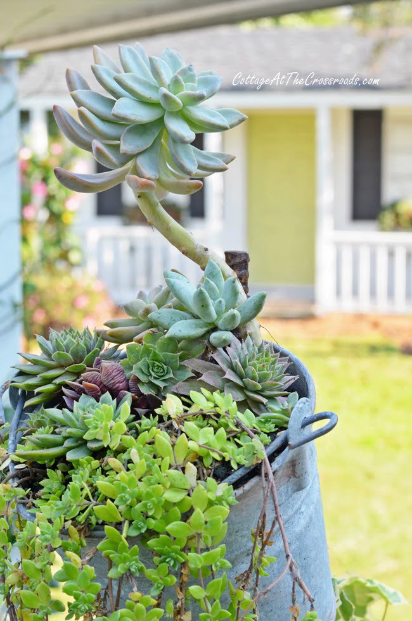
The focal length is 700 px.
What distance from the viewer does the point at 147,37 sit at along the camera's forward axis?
3.39m

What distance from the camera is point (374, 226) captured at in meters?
10.6

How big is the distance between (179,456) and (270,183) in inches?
417

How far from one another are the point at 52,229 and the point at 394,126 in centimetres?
550

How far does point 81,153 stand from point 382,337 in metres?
4.14

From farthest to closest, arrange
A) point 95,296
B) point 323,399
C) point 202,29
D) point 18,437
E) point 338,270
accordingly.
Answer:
point 338,270
point 95,296
point 323,399
point 202,29
point 18,437

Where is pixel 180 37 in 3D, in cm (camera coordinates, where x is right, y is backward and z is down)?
(-44, -1180, -463)

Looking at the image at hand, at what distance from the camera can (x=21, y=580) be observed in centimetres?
85

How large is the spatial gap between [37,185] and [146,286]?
3.03 m

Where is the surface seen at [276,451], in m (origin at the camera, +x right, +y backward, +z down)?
(0.09, -0.88, 0.18)

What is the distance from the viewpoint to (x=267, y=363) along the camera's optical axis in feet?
2.96

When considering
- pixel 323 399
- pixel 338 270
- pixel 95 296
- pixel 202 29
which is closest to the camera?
pixel 202 29

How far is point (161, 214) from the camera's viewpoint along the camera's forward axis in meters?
1.00

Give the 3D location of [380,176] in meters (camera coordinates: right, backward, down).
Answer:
(2.60, -10.37, -2.00)

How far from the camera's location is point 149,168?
92 centimetres

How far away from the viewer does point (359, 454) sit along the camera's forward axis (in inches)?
196

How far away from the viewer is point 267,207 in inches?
439

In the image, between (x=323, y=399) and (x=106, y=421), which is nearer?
(x=106, y=421)

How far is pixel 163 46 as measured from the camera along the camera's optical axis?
440 inches

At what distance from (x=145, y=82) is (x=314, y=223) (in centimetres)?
1034

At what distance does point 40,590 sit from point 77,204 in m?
6.93

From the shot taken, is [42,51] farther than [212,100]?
No

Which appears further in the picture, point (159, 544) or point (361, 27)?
point (361, 27)
